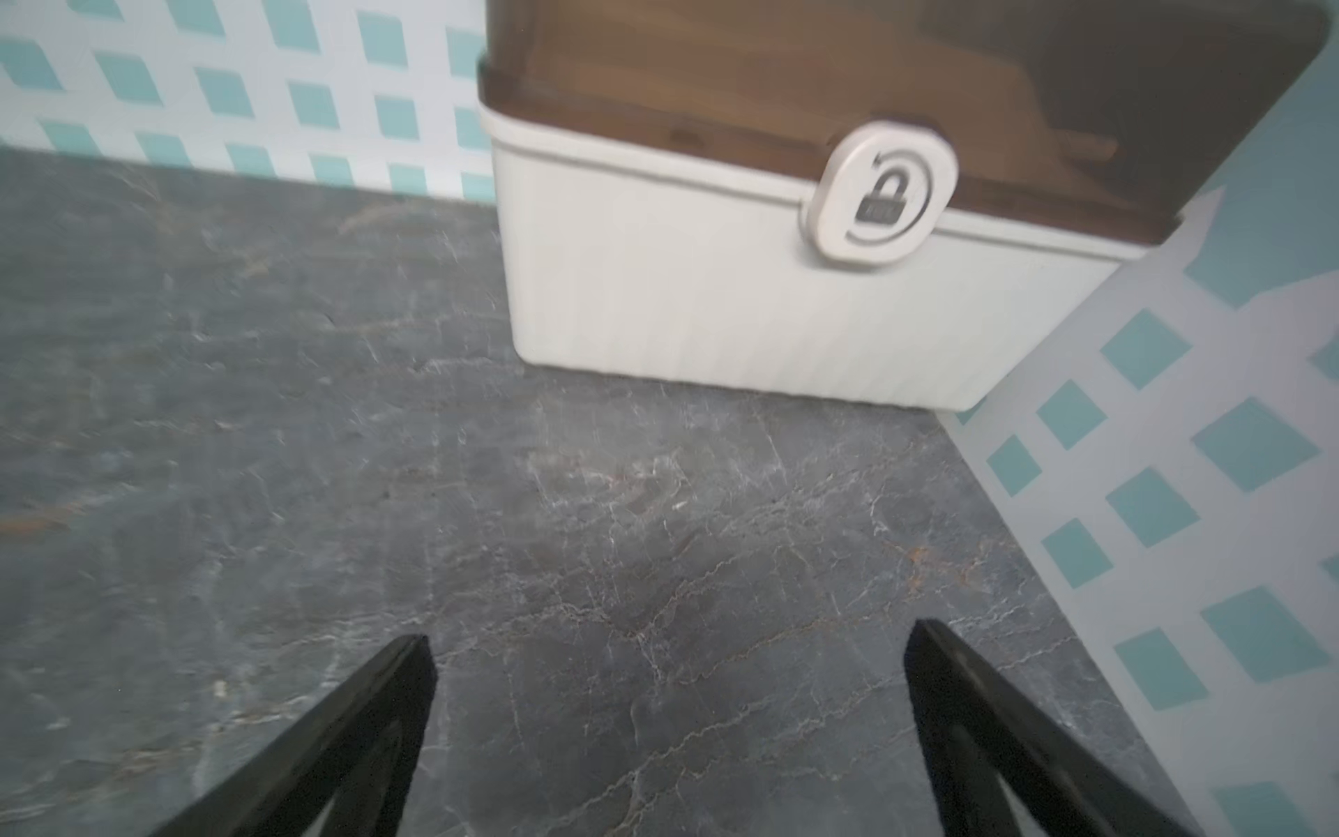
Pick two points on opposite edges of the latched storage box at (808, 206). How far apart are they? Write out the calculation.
True span ≈ 30.6 cm
Edge pixels: (498, 206), (1184, 206)
Span in pixels = 1184 − 498 = 686 px
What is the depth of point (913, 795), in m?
0.177
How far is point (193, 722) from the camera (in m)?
0.153
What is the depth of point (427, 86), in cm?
37.8
